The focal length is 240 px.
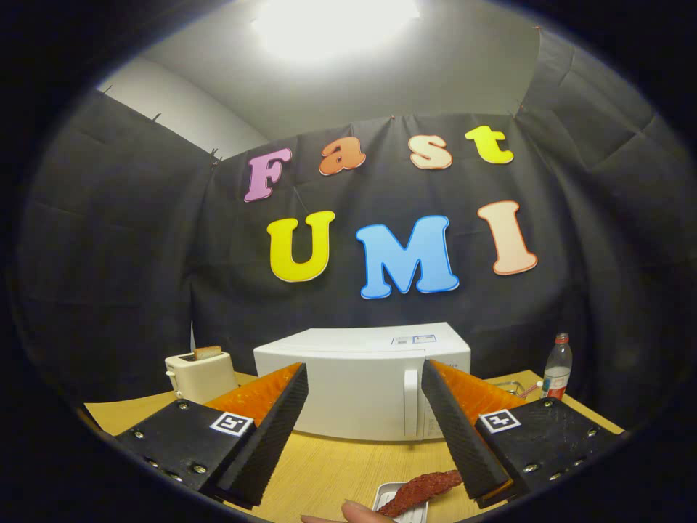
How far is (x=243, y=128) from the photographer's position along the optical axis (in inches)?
76.01

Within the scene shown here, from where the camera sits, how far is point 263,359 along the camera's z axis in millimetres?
358

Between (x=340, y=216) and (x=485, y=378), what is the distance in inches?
30.74

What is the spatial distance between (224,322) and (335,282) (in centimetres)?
50.2

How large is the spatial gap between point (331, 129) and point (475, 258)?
3.227 feet

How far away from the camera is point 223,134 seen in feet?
5.499

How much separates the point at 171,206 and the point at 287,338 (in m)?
0.904

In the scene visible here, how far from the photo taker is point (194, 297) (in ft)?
2.876

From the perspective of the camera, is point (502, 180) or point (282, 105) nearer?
point (502, 180)

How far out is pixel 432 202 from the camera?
76.7 centimetres

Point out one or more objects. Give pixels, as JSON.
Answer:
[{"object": "wooden table", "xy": [331, 472]}, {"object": "black cloth wall", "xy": [135, 240]}]

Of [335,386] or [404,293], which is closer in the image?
[335,386]

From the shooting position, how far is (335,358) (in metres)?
0.325

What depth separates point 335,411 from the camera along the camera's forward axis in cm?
31.6

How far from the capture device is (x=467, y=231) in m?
0.689

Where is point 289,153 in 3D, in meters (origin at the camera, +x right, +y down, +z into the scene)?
(-0.297, -0.604, 1.030)

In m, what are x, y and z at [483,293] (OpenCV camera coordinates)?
(0.388, 0.102, 0.604)

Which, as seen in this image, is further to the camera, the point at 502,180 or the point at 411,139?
the point at 411,139
